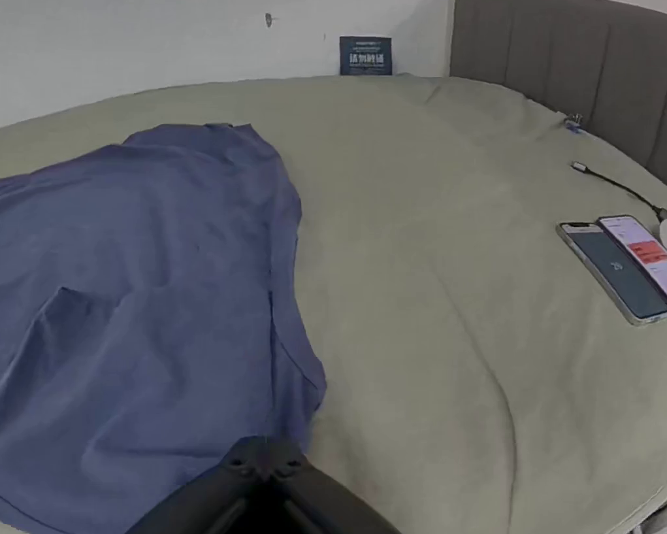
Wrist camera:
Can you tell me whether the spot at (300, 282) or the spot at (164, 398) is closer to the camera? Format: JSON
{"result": "spot at (164, 398)"}
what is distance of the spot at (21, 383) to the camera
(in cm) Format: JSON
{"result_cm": 14.9}
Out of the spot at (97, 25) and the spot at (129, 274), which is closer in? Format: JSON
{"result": "spot at (129, 274)"}
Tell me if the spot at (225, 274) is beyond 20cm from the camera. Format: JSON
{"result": true}
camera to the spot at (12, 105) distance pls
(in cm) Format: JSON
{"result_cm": 84.2}
